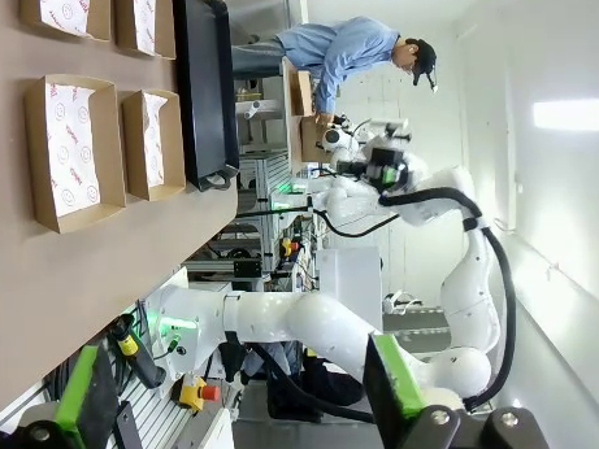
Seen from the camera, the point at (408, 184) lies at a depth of 97 centimetres.
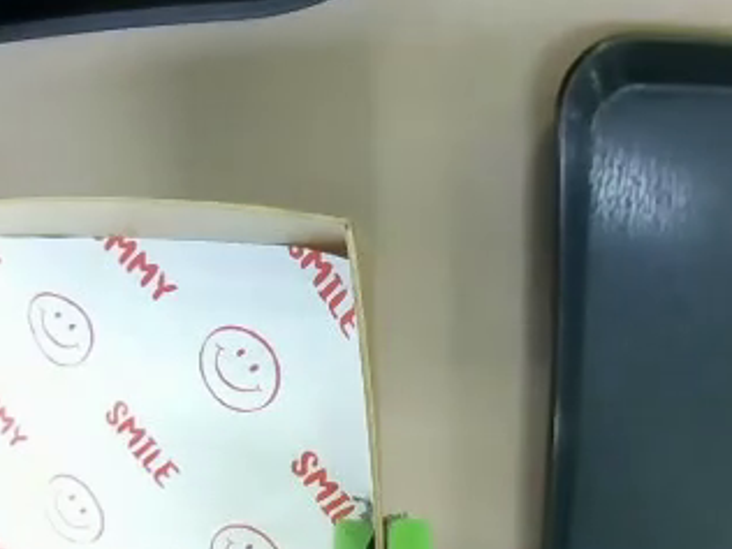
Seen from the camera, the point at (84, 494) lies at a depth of 16 centimetres.
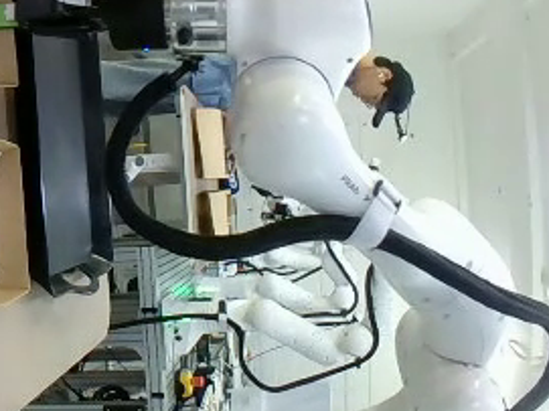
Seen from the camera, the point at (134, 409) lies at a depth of 247 centimetres.
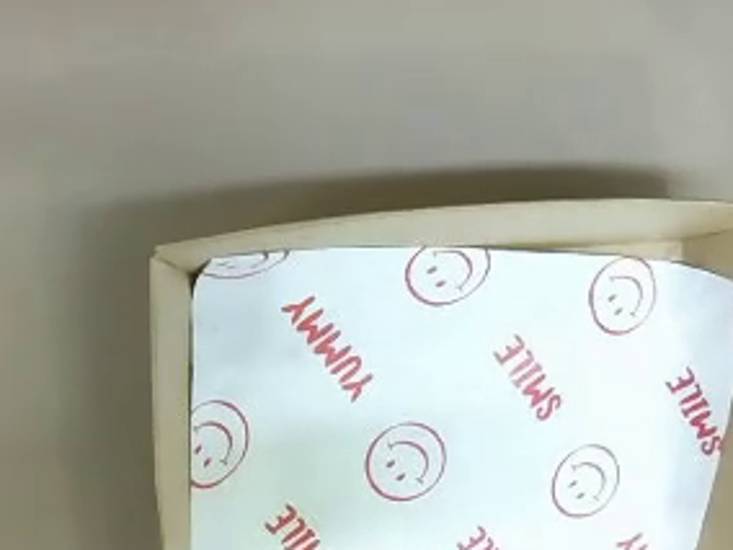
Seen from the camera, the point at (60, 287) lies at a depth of 18 centimetres.
